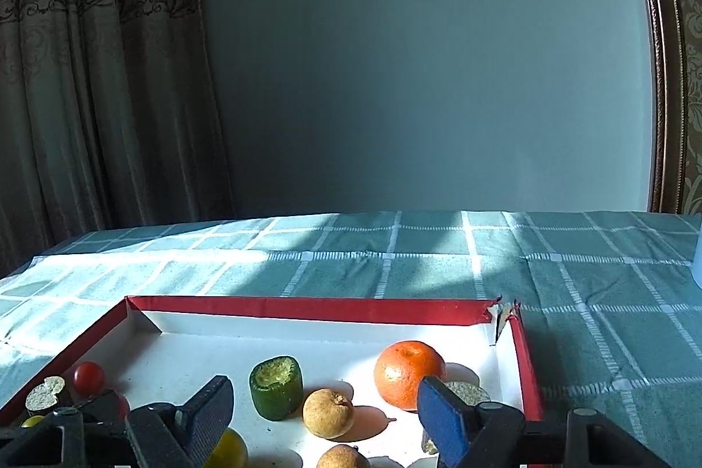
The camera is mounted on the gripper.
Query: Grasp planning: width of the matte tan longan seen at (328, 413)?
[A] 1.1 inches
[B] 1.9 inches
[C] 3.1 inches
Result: [A]
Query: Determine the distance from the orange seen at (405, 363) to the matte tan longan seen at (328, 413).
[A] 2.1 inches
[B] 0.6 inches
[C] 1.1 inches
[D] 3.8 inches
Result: [A]
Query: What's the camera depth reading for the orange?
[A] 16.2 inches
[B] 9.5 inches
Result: [B]
